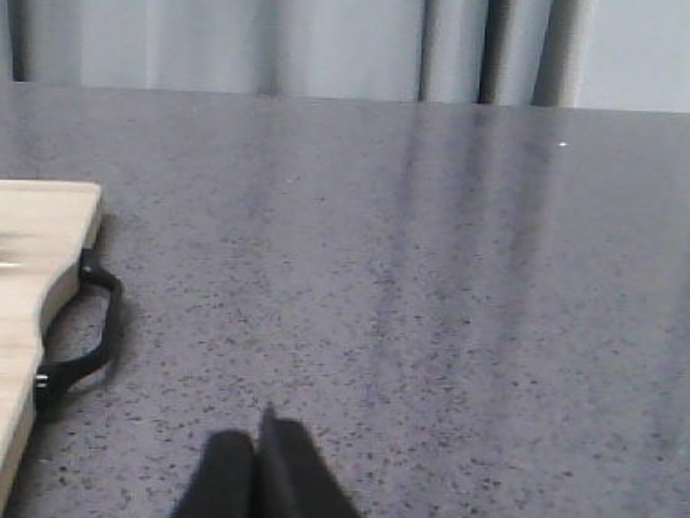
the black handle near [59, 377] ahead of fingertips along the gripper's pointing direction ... 16.2 cm
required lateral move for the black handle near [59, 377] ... left
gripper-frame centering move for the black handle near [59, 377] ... left: 6.5 cm, down: 7.2 cm
